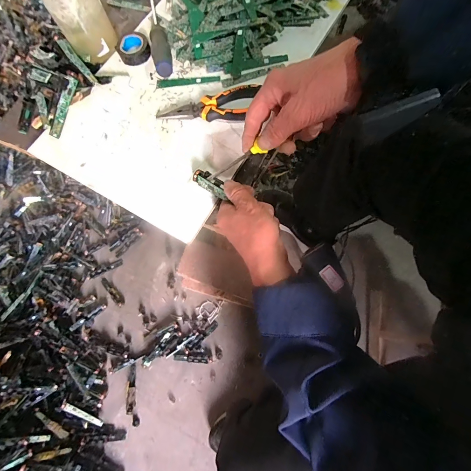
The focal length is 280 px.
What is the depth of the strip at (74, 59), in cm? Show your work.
Edge pixels: (58, 38), (95, 84)
True span ≈ 9.2 cm
Span in the image = √((95 - 58)² + (84 - 38)²) = 59 px
Depth = focal length · true span / span in the image = 280 · 9.2 / 59 = 43.7 cm
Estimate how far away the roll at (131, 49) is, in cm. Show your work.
Edge pixels: (115, 49), (150, 49)
True span ≈ 5.6 cm
Span in the image = 150 - 115 = 35 px
Depth = focal length · true span / span in the image = 280 · 5.6 / 35 = 44.8 cm
